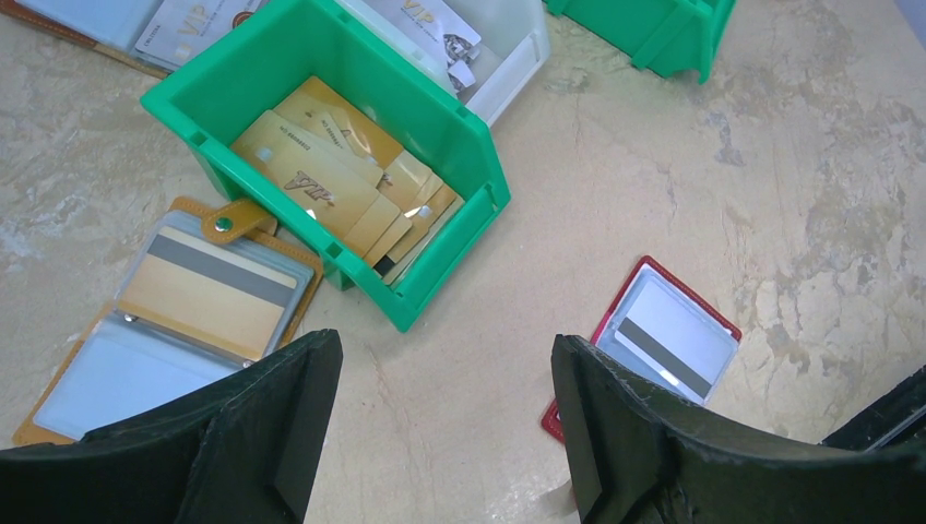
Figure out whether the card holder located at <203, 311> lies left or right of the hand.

left

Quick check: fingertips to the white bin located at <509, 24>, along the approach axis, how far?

approx. 0.297 meters

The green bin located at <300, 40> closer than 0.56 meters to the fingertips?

yes

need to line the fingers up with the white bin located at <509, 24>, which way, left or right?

right

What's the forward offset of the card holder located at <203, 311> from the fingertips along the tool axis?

approx. 0.083 meters

